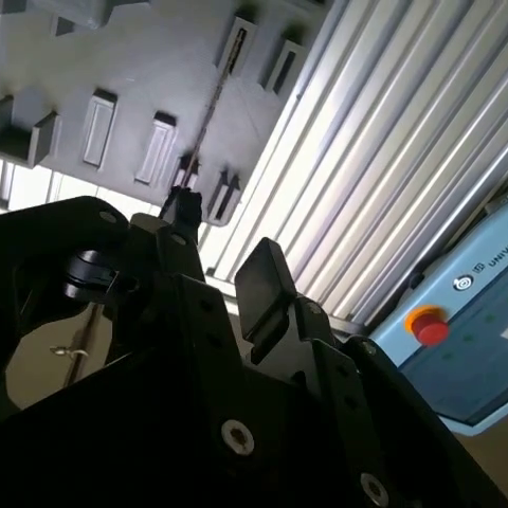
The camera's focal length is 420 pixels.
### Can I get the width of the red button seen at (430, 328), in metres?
around 0.027 m

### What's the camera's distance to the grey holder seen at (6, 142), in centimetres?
around 30.9 cm

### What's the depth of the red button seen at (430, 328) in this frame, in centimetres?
around 36.8 cm

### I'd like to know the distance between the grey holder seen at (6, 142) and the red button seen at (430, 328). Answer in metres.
around 0.382 m

